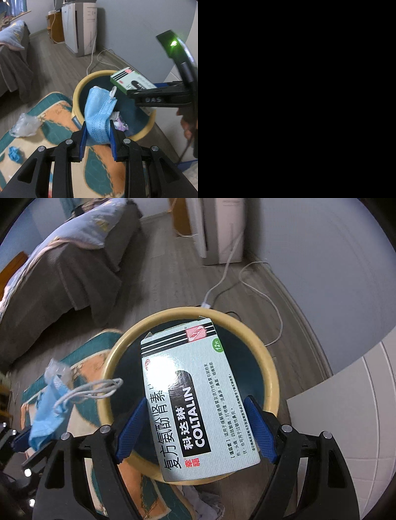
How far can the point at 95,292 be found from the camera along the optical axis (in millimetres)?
521

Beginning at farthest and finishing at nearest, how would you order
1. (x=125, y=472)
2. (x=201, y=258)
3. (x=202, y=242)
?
(x=201, y=258) > (x=202, y=242) > (x=125, y=472)

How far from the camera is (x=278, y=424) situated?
76mm

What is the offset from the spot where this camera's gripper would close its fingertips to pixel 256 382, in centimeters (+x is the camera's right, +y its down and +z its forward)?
(9.1, -0.3, 8.9)

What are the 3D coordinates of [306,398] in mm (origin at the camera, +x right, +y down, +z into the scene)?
(265, 91, 286)

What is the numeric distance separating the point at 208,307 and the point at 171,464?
49.1cm

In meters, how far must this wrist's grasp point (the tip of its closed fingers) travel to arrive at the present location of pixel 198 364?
0.036

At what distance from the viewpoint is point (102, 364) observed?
0.253 metres

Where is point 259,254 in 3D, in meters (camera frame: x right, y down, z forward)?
(0.326, -0.541, 0.591)

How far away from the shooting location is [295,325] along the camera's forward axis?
1.601 feet

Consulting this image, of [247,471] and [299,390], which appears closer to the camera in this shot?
[247,471]

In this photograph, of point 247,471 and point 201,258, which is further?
point 201,258

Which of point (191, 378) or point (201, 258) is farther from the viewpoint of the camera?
point (201, 258)

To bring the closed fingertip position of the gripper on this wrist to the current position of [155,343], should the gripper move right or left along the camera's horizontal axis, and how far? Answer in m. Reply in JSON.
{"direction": "left", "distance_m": 0.038}

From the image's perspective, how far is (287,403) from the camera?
15.38 inches

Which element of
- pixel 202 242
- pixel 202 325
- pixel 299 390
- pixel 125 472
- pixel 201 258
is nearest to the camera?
pixel 202 325

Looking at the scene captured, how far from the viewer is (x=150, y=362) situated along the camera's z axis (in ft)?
0.407

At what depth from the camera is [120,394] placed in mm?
216

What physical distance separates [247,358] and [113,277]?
2.390ft

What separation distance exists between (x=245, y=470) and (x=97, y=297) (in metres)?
0.862

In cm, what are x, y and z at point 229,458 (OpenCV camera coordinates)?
(2.2, 6.3, 8.2)

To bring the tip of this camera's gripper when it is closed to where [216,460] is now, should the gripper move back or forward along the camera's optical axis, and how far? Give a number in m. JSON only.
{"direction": "back", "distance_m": 0.046}

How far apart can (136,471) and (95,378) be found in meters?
0.180

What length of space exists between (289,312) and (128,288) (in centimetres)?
82.0

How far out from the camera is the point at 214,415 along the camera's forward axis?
3.84 inches

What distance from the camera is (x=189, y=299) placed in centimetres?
62.3

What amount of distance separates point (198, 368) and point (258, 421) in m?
0.057
